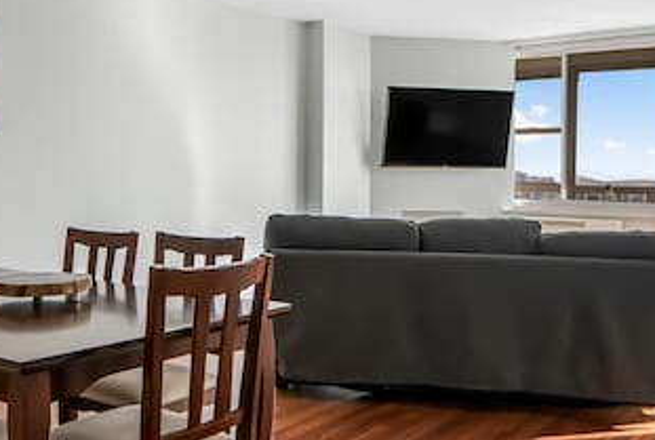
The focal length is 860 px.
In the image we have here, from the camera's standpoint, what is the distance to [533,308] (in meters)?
4.24

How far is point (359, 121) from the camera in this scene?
7.54 meters

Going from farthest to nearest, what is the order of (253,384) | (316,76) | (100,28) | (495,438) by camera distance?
(316,76) > (100,28) > (495,438) > (253,384)

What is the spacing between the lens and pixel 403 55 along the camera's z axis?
25.8ft

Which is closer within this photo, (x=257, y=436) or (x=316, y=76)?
(x=257, y=436)

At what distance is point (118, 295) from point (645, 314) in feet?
8.18

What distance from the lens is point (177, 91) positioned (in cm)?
566

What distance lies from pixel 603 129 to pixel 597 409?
3.85 m

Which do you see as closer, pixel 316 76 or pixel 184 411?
pixel 184 411

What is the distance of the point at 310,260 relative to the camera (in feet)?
14.2

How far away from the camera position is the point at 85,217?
4.96m

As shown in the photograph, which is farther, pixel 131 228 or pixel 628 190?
pixel 628 190

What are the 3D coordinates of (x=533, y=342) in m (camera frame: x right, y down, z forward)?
(0.96, 0.57, 4.27)

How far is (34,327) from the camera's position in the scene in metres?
2.32

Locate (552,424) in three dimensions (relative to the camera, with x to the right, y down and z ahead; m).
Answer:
(1.01, 0.92, 4.17)

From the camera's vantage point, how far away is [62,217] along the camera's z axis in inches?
189

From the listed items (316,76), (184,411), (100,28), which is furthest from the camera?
(316,76)

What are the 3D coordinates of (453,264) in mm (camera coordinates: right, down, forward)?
(597, 204, 4253)

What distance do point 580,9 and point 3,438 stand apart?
5.41 m

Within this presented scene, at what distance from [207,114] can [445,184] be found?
2889mm

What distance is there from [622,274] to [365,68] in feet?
12.9

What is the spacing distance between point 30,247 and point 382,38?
424cm

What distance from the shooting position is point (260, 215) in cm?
661
